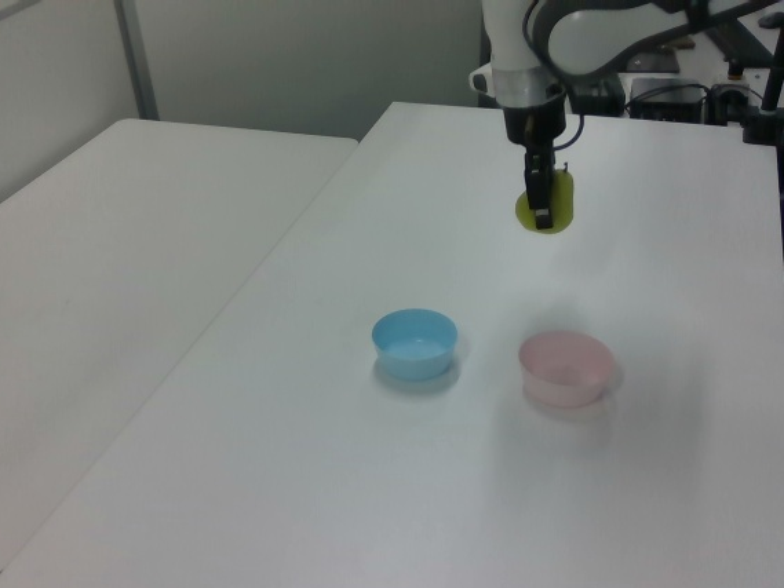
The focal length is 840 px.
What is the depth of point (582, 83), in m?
0.910
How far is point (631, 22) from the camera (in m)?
0.843
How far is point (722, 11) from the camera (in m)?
0.820
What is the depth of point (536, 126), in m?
1.038
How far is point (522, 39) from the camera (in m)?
0.970
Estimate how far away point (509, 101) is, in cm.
102.6
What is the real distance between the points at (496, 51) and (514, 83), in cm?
4.3
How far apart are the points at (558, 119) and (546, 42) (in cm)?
17.6
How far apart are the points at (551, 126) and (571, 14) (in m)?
0.200
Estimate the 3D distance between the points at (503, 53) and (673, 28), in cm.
21.0
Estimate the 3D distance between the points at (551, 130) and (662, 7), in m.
0.233
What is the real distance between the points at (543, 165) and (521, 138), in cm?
4.5
